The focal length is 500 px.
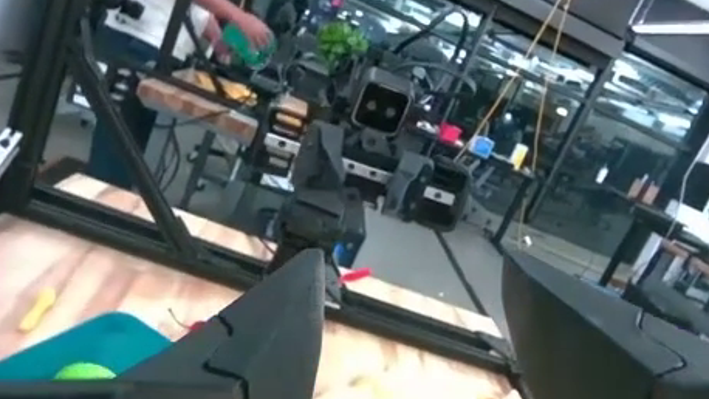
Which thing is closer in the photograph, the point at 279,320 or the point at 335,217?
the point at 279,320

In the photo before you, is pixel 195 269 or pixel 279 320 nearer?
pixel 279 320

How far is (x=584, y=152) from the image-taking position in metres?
4.68

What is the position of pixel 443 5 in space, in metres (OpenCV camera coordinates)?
(0.772, -1.680, 4.282)

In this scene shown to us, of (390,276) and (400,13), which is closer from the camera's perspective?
(390,276)

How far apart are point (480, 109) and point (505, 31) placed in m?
0.71

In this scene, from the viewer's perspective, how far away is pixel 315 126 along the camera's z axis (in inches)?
16.02

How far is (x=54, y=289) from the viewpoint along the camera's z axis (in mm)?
551

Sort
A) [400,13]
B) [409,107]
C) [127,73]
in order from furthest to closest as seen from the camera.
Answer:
1. [400,13]
2. [127,73]
3. [409,107]

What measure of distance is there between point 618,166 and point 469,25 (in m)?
1.99

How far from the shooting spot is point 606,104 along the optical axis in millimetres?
4578

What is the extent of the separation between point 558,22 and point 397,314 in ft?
14.22

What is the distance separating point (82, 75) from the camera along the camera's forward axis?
0.61 m

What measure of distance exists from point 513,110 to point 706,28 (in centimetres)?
180.7

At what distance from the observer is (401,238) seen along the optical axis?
3.88 m

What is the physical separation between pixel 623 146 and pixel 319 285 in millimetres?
5284

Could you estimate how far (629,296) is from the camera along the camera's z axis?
11.355 feet

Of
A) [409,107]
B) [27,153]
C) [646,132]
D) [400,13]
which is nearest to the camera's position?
[409,107]

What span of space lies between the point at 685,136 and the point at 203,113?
477.2 centimetres

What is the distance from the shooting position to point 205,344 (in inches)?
2.62

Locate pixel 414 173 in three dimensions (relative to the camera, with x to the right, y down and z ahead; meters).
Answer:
(0.048, -0.021, 0.404)

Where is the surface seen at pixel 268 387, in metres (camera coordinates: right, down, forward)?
(-0.011, 0.024, 0.067)

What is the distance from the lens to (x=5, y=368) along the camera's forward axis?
14.73 inches
